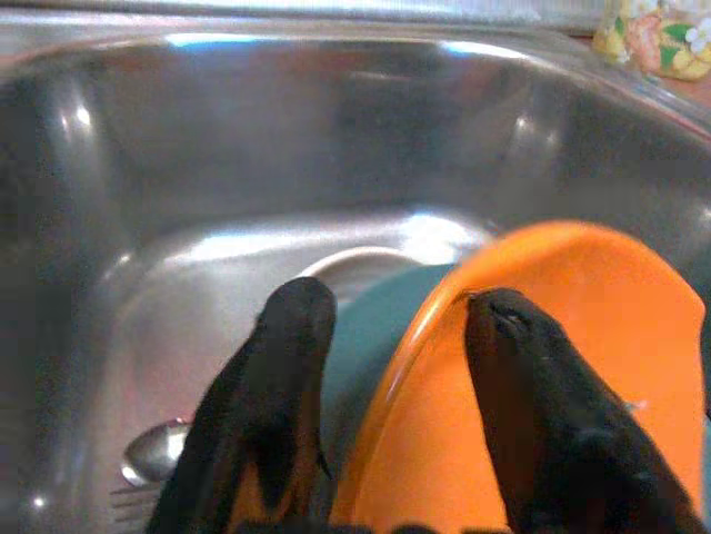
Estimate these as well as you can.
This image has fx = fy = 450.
1. What's the range from the camera to pixel <330, 48>?
274 millimeters
2. From the camera's point of view, is the spoon at <154, 452> or pixel <454, 229> farther away?
Pixel <454, 229>
3. does pixel <238, 166> sit further than 100 millimeters away from the lens
Yes or no?
Yes
4. How much distance separates the camera from pixel <57, 77>?
218 millimeters
5. Measure the straight-line distance from pixel <330, 48> to pixel <454, 229>.
157 millimeters
6. What's the range from the camera to pixel <371, 37>?
280 millimeters
